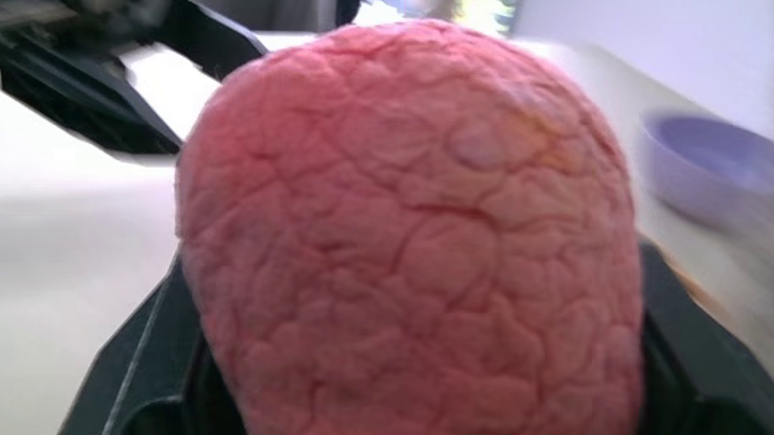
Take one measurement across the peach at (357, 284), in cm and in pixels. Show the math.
Physical span ~ 4.9 cm
Edge pixels: (188, 284), (641, 284)
Apparent span = 641 - 188 = 453 px
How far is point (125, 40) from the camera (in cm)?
20.2
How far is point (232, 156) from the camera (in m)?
0.060
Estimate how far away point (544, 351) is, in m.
0.055
